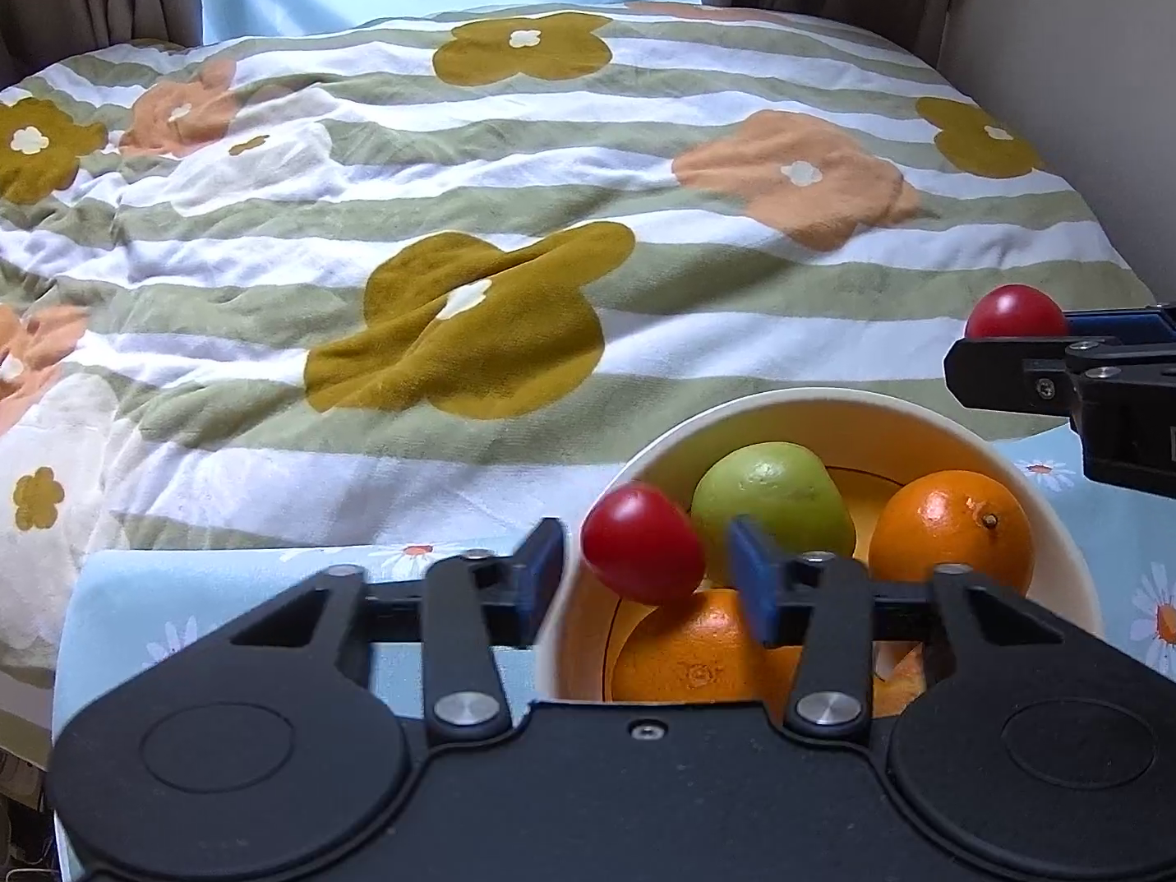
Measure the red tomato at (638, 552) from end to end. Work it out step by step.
Actual span ~ 2.6 cm
Edge pixels: (606, 585), (681, 510)
Span in pixels = sqrt((681 - 606)**2 + (585 - 510)**2) = 106 px
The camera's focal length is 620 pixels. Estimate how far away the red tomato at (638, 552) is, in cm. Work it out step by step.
Depth = focal length * actual span / span in pixels = 620 * 2.6 / 106 = 15.2 cm
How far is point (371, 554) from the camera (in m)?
0.21
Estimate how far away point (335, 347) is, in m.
0.49
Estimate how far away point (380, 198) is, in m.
0.61
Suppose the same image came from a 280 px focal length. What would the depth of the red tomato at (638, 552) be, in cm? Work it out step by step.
Depth = focal length * actual span / span in pixels = 280 * 2.6 / 106 = 6.9 cm
